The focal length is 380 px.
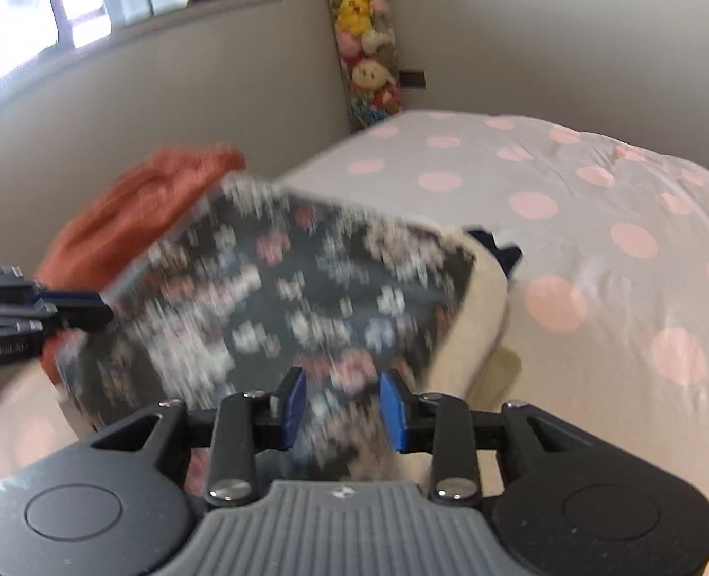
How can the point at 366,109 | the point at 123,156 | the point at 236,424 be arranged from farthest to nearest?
1. the point at 366,109
2. the point at 123,156
3. the point at 236,424

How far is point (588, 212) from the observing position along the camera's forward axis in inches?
17.55

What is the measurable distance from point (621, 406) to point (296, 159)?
1.58 m

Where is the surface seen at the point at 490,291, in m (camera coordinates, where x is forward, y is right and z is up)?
(0.262, 0.095, -0.002)

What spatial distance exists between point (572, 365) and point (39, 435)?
57.8 cm

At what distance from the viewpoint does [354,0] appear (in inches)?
48.75

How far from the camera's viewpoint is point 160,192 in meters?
0.37

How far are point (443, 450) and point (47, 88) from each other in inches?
50.34

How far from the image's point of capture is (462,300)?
0.24 meters

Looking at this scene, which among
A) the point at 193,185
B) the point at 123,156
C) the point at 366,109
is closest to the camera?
the point at 193,185

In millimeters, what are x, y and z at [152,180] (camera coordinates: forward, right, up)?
(393, -234, 124)

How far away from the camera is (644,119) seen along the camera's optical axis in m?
0.99

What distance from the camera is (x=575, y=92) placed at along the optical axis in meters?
1.12

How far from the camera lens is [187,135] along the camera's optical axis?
46.61 inches

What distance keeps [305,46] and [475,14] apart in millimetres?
712

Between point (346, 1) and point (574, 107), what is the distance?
97.6cm

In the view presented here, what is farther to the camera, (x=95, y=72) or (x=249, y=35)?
(x=249, y=35)

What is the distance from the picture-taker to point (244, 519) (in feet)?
0.16

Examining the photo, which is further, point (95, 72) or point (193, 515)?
point (95, 72)

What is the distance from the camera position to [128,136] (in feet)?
3.33

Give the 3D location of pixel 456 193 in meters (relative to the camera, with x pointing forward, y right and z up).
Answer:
(0.525, 0.144, 0.134)

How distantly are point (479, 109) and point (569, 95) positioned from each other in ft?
1.31

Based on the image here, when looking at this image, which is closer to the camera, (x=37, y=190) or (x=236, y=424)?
(x=236, y=424)
